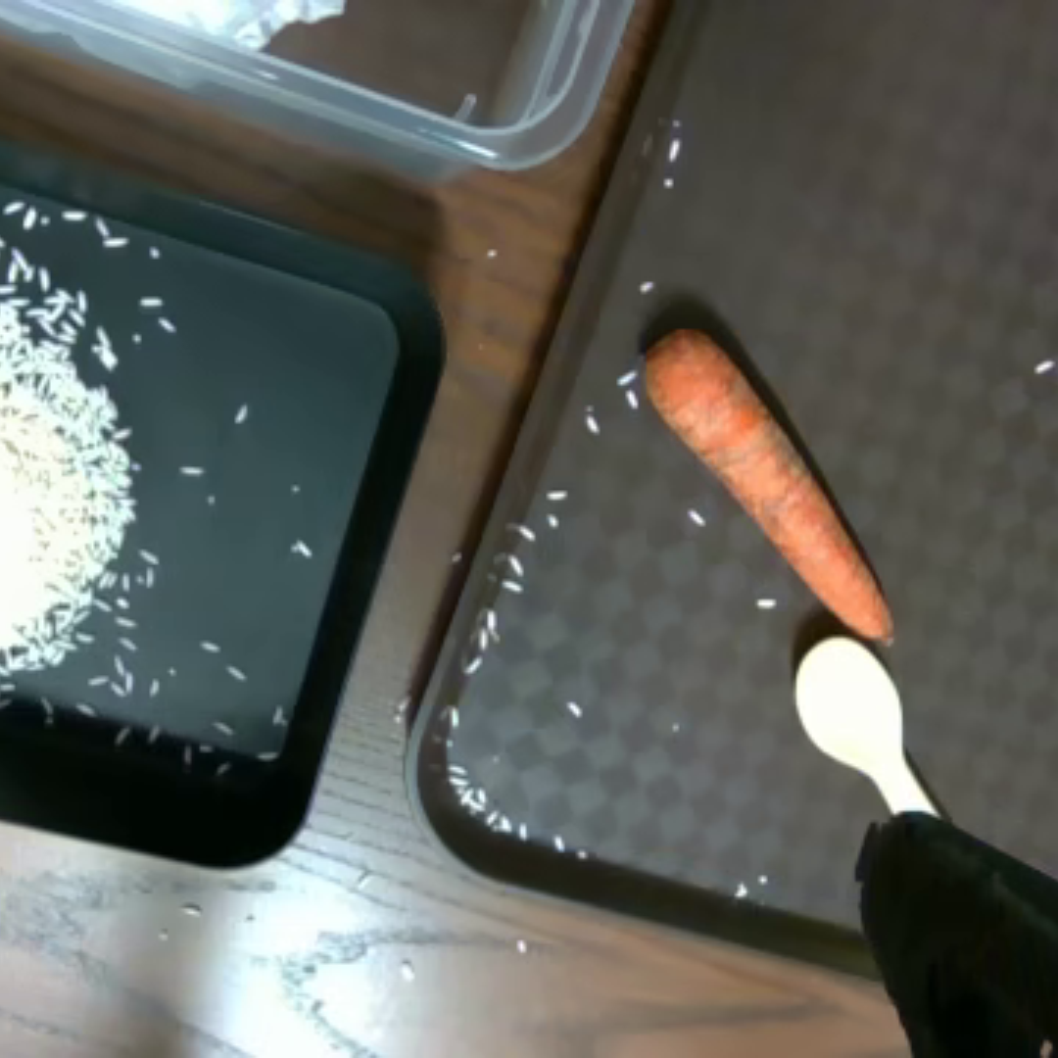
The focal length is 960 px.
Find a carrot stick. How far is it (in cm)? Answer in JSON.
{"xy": [715, 412], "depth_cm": 29.2}
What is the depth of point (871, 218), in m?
0.307
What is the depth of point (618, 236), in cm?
30.0
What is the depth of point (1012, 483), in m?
0.328
